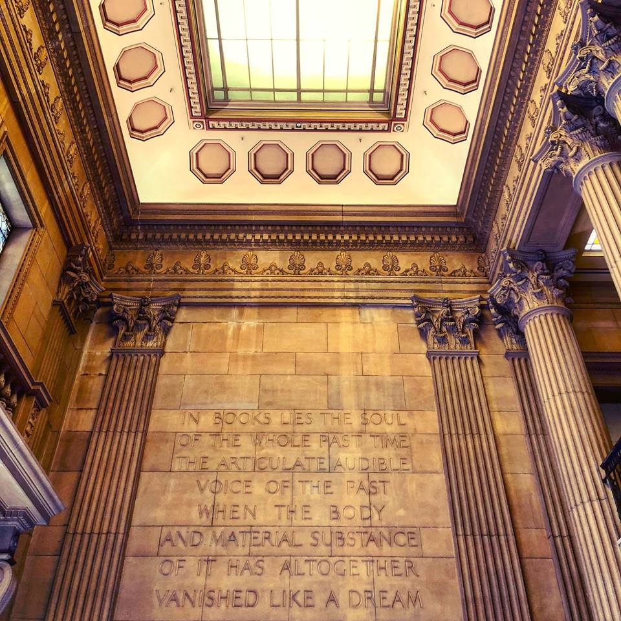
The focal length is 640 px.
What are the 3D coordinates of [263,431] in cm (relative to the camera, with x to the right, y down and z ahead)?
(-68, 176, 928)

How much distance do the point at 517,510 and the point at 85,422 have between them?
622cm

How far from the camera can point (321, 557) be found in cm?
814

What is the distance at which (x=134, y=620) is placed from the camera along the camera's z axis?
764cm

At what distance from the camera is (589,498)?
24.1 feet

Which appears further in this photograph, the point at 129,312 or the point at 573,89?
the point at 129,312

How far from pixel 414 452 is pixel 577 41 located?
563 centimetres

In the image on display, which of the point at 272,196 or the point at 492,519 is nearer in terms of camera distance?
the point at 492,519

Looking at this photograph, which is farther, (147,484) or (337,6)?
(337,6)

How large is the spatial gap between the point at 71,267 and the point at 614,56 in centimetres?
778

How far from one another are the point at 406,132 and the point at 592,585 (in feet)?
26.1

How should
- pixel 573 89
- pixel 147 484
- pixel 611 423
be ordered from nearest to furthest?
pixel 573 89, pixel 147 484, pixel 611 423

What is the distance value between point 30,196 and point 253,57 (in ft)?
15.4

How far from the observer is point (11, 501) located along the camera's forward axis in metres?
6.49

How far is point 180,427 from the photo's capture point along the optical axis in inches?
368

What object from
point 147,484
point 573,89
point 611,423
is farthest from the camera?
point 611,423

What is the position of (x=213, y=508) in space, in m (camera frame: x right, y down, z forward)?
(-1.30, 2.66, 8.57)

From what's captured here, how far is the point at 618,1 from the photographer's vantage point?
6520 millimetres

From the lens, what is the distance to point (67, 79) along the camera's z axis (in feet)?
29.9

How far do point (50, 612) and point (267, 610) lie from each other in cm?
261

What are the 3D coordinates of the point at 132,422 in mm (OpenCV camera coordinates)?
(-2599, 1633, 9312)

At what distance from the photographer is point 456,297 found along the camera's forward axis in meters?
10.8

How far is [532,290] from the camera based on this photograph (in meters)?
9.48
